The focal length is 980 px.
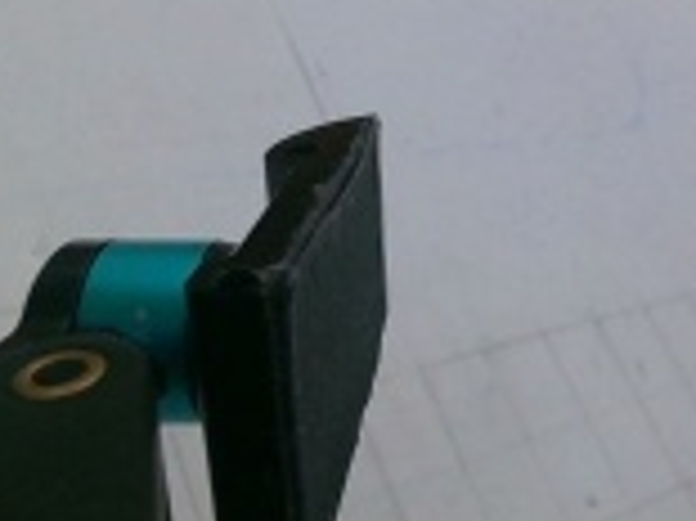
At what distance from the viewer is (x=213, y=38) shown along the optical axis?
10.24 inches

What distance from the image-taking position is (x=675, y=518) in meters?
0.24

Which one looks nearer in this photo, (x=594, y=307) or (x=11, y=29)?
(x=11, y=29)

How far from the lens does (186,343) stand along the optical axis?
0.258ft

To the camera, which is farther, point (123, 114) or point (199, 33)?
point (199, 33)

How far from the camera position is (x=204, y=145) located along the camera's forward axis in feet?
0.79

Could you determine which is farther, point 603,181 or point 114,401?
point 603,181

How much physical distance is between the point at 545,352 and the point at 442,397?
35 millimetres

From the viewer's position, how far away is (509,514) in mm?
219

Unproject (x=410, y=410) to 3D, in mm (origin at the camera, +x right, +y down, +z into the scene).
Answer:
(15, 33, 224)

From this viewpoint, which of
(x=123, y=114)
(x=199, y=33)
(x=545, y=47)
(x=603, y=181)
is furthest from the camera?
(x=545, y=47)

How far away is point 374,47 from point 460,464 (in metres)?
0.12

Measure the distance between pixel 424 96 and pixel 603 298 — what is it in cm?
7.8

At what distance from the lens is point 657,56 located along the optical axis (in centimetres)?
34.6

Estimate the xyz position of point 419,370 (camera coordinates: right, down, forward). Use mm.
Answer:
(17, 25, 230)

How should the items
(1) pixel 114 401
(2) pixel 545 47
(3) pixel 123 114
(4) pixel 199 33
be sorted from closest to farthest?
1. (1) pixel 114 401
2. (3) pixel 123 114
3. (4) pixel 199 33
4. (2) pixel 545 47

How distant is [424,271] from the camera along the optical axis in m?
0.25

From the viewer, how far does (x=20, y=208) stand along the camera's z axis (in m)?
0.21

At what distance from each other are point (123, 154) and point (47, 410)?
16.7 centimetres

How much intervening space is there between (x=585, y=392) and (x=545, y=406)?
0.56 inches

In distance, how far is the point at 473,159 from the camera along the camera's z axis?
27.5 cm

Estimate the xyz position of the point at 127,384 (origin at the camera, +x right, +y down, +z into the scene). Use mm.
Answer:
(-14, 8, 71)

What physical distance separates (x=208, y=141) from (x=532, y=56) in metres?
0.12
